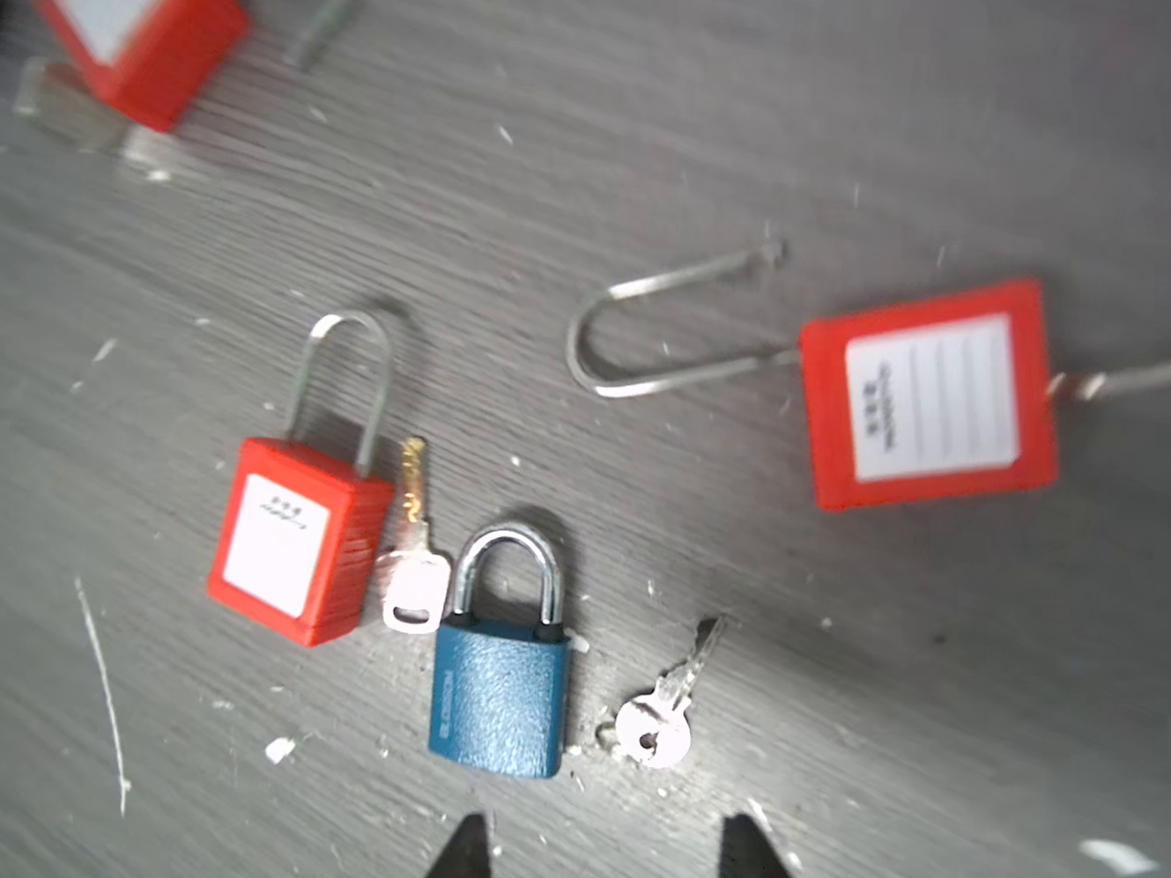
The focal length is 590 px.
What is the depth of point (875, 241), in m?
0.14
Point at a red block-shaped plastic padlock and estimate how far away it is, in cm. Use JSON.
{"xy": [145, 27], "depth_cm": 16.6}
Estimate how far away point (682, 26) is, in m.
0.15
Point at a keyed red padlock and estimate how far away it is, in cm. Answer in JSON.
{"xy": [309, 505], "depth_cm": 16.0}
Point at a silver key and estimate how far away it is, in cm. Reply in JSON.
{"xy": [415, 571], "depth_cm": 17.5}
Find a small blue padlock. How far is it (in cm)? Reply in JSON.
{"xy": [498, 699], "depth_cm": 15.6}
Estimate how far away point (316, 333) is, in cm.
16.8
